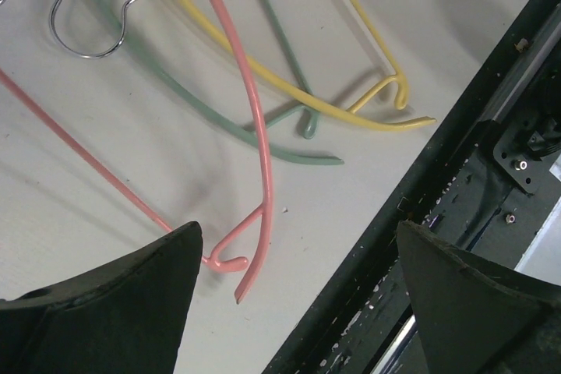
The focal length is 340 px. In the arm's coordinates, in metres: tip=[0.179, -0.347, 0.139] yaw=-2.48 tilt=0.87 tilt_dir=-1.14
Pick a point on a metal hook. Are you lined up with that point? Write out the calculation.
Metal hook: pixel (112, 50)
Going straight down, the gripper lands at: (259, 203)
Error right in the picture ≈ -0.105 m
Error up in the picture ≈ 0.113 m
Picture right, in the arm's axes = (cos(yaw), sin(yaw)) = (cos(-2.48), sin(-2.48)) = (-0.789, -0.614)
Picture up, in the arm's axes = (-sin(yaw), cos(yaw)) = (0.614, -0.789)
Move = error right * picture right + error up * picture up = -0.105 * (-0.789, -0.614) + 0.113 * (0.614, -0.789) = (0.152, -0.025) m
New position = tip + move = (0.179, -0.347) + (0.152, -0.025) = (0.331, -0.372) m
Distance to move = sqrt(0.152^2 + (-0.025)^2) = 0.154 m
Lined up (within 0.02 m)? 0.154 >= 0.02, so no
